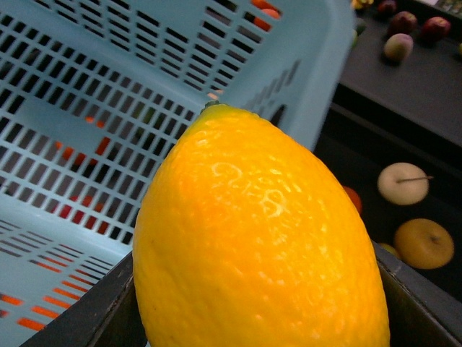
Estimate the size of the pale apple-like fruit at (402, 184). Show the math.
Actual size ≈ 8.2 cm
Edges: (395, 203), (411, 164)
Apparent size = √((411 − 395)² + (203 − 164)²) = 42 px
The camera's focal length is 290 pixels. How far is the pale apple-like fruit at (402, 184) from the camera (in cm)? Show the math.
Distance = focal length × actual size ÷ apparent size = 290 × 8.2 ÷ 42 = 56.6 cm
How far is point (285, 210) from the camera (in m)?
0.062
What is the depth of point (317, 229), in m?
0.063
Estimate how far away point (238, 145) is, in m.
0.069
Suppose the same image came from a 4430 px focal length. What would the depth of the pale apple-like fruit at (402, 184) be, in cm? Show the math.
Distance = focal length × actual size ÷ apparent size = 4430 × 8.2 ÷ 42 = 864.9 cm
